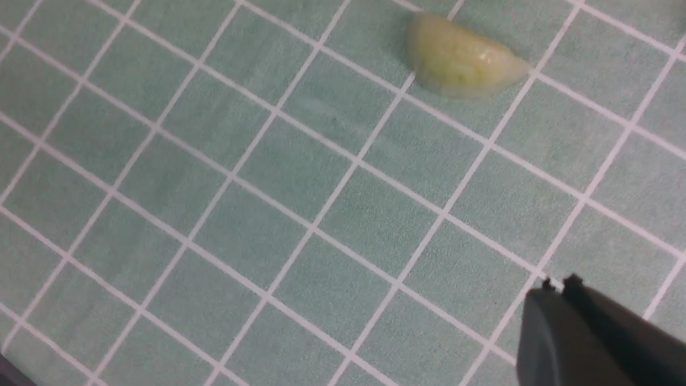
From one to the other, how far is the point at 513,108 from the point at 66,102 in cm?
22.5

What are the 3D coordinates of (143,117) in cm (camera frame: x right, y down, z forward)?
(-10.1, -3.9, 30.2)

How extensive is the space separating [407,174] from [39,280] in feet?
0.626

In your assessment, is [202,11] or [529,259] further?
[202,11]

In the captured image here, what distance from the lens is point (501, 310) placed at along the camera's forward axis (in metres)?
0.272

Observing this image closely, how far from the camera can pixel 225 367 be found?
0.283 m

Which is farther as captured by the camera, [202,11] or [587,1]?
[202,11]

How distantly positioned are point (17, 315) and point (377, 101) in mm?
208

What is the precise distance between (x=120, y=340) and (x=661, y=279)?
0.818 ft

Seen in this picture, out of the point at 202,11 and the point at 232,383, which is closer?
the point at 232,383

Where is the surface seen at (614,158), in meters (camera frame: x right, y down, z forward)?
(0.122, -0.016, 0.275)

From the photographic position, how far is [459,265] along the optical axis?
276 millimetres

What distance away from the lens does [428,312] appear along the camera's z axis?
0.903 feet

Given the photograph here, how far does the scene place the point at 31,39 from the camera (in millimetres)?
315

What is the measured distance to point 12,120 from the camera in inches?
12.23

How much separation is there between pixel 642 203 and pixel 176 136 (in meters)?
0.221

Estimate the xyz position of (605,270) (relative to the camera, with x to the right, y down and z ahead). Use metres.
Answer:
(0.115, 0.034, 0.269)

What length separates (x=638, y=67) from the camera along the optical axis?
10.97 inches

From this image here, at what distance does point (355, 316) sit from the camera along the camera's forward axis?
0.279 metres

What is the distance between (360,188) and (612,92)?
0.403 feet

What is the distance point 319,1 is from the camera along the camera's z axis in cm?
30.0
